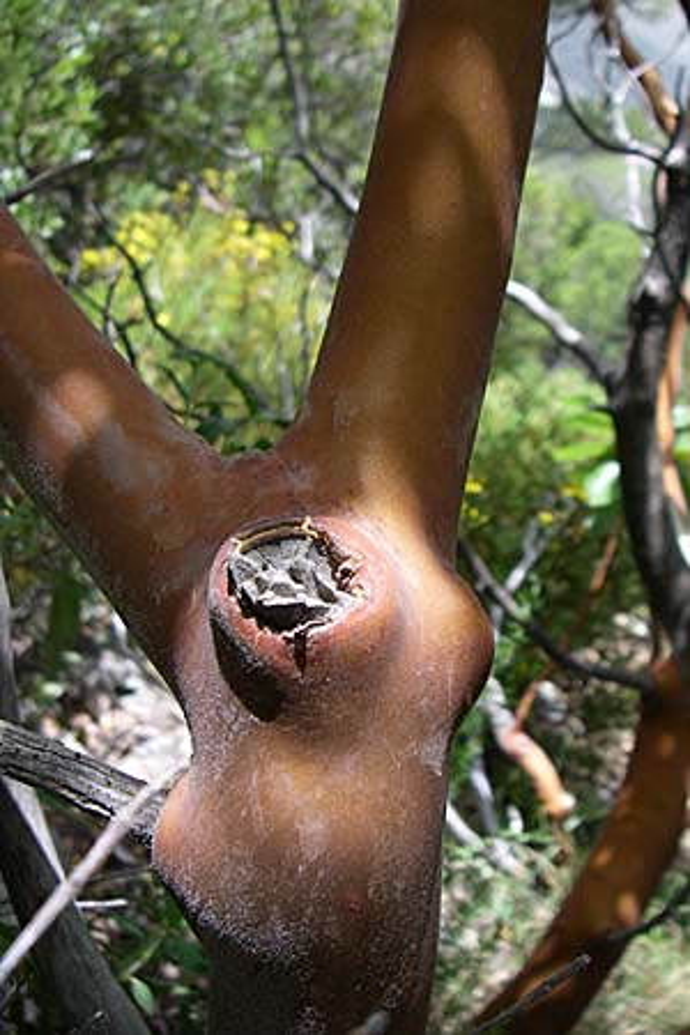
The depth of pixel [171, 868] is 64.2 centimeters.
The depth of the knot on trunk is 61.5 centimeters.
The depth of the thin branch at pixel [175, 339] is 106.6 centimeters.
The depth of the tree branch at pixel [539, 631] is 111.8 centimeters.
